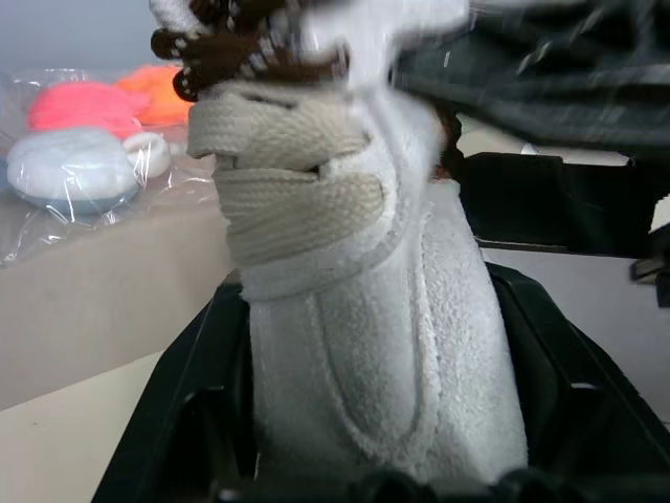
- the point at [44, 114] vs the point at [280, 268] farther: The point at [44, 114].
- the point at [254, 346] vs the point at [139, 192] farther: The point at [139, 192].
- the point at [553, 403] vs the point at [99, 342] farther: The point at [99, 342].
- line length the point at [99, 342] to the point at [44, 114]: 22.9 cm.
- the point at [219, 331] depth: 6.7 cm.
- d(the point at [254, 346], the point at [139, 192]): 30.4 cm.
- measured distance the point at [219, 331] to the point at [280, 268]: 1.6 cm.
